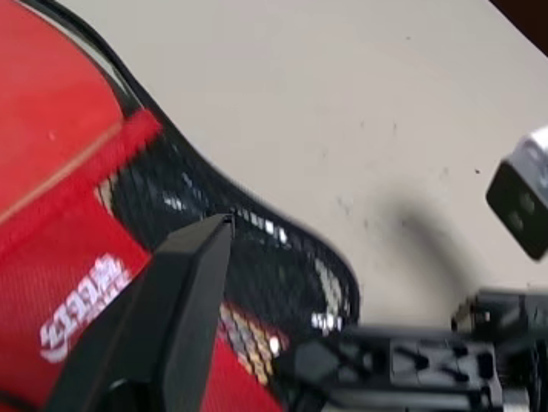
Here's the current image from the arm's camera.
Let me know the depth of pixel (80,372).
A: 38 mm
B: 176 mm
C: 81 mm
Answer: C
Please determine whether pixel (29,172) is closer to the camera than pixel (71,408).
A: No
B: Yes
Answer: A
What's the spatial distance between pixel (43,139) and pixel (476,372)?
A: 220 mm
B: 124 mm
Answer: A
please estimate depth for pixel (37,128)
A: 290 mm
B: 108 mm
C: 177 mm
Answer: A
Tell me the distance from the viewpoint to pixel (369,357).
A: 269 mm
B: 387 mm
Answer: A
